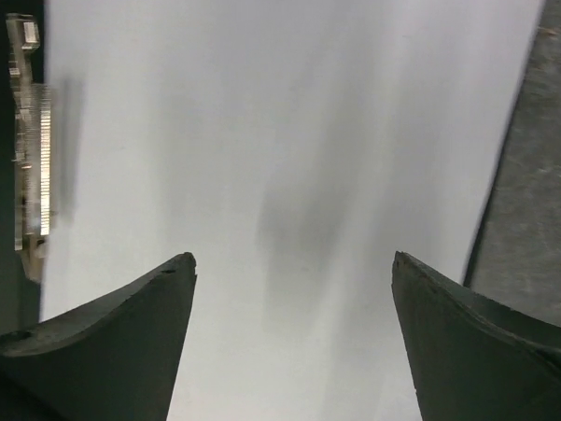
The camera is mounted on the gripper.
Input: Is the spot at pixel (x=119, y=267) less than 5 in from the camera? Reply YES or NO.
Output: NO
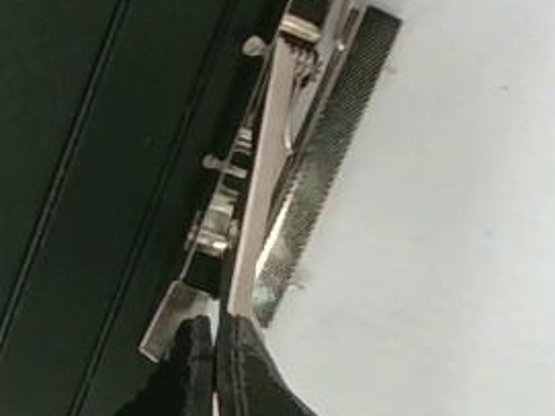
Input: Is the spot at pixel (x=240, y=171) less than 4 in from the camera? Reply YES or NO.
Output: NO
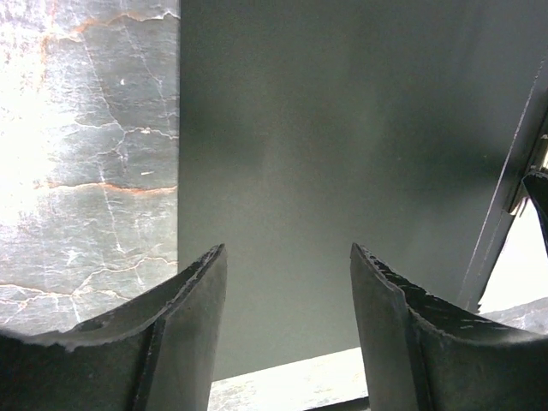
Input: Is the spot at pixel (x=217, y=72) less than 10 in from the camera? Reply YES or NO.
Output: YES
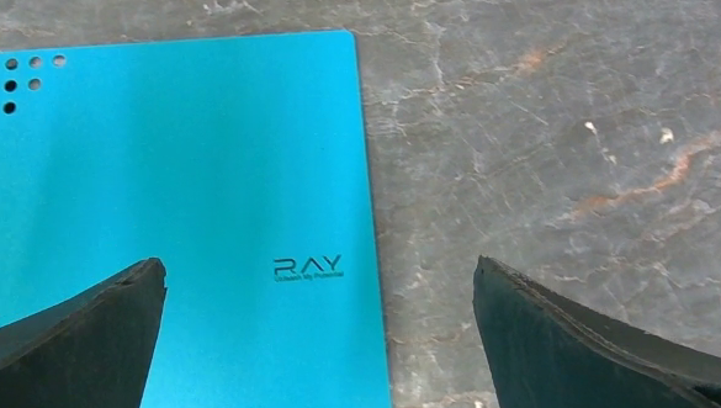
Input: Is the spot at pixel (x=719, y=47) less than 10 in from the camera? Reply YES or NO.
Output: NO
